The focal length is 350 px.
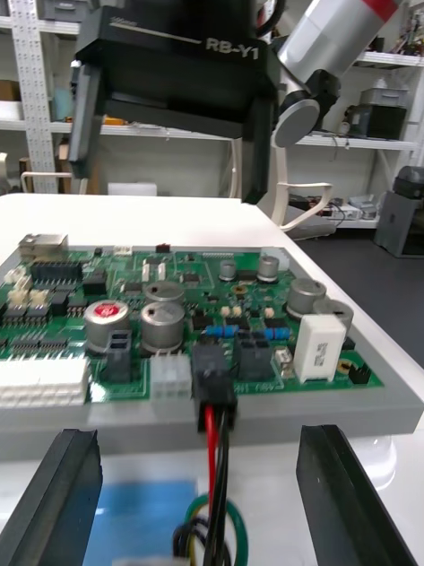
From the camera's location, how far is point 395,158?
318.3 cm

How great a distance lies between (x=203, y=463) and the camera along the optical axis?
0.459 feet

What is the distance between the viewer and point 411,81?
9.521ft

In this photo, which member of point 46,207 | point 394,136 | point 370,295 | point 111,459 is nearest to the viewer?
point 111,459

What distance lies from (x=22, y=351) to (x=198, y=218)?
764 mm

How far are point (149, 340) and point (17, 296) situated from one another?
7.6 cm

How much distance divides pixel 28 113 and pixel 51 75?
313mm

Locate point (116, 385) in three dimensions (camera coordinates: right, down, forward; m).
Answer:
(-0.035, 0.037, 0.128)

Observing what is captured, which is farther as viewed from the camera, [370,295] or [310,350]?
[370,295]

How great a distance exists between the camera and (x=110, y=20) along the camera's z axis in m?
0.176

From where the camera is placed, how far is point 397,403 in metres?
0.128

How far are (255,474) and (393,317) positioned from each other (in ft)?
7.489

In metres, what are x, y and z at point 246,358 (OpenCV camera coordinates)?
(0.012, 0.028, 0.129)

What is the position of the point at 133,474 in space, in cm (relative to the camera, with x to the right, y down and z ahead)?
(-3.1, 7.6, 14.0)

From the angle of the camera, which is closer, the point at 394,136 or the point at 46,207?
the point at 46,207

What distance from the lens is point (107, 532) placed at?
0.138 meters

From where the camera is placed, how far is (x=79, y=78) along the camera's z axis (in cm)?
19.0

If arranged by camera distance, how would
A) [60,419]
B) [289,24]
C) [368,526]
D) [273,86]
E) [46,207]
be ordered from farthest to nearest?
[289,24]
[46,207]
[273,86]
[60,419]
[368,526]

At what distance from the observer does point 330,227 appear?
74.21 inches

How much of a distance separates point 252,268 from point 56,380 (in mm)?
147

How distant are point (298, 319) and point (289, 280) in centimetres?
4.9

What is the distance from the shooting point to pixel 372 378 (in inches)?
5.48

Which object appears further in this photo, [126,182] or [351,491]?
[126,182]
